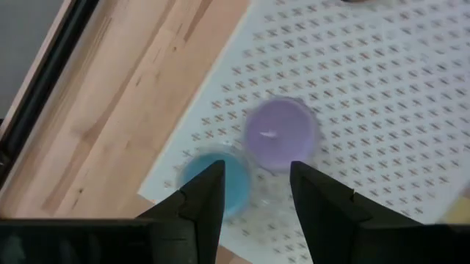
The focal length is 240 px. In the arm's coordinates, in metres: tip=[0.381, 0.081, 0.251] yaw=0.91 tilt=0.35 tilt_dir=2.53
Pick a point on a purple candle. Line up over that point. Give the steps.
Purple candle: at (281, 140)
Going straight down, the gripper lands at: (253, 161)
Gap right in the image ≈ 0.020 m
Gap up in the image ≈ 0.015 m
Image right, in the arm's axes = (cos(yaw), sin(yaw)) = (cos(0.91), sin(0.91)) = (0.614, 0.790)
Image up, in the arm's axes = (-sin(yaw), cos(yaw)) = (-0.790, 0.614)
Move = gap right × image right + gap up × image up = 0.020 × (0.614, 0.790) + 0.015 × (-0.790, 0.614) = (0.000, 0.025) m
Goal = tip + move = (0.381, 0.081) + (0.000, 0.025) = (0.381, 0.106) m
Length of the move = √(0.000² + 0.025²) = 0.025 m
Lined up before moving (within 0.02 m)? 0.025 ≥ 0.02, so no
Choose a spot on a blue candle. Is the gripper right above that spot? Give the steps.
Blue candle: at (237, 184)
Going straight down, the gripper lands at: (253, 161)
Gap right in the image ≈ -0.011 m
Gap up in the image ≈ -0.016 m
Image right, in the arm's axes = (cos(yaw), sin(yaw)) = (cos(0.91), sin(0.91)) = (0.614, 0.790)
Image up, in the arm's axes = (-sin(yaw), cos(yaw)) = (-0.790, 0.614)
Move = gap right × image right + gap up × image up = -0.011 × (0.614, 0.790) + (-0.016) × (-0.790, 0.614) = (0.006, -0.019) m
Goal = tip + move = (0.381, 0.081) + (0.006, -0.019) = (0.387, 0.062) m
Length of the move = √(0.006² + (-0.019)²) = 0.01992 m
Lined up (within 0.02 m)? 0.01992 < 0.02, so yes
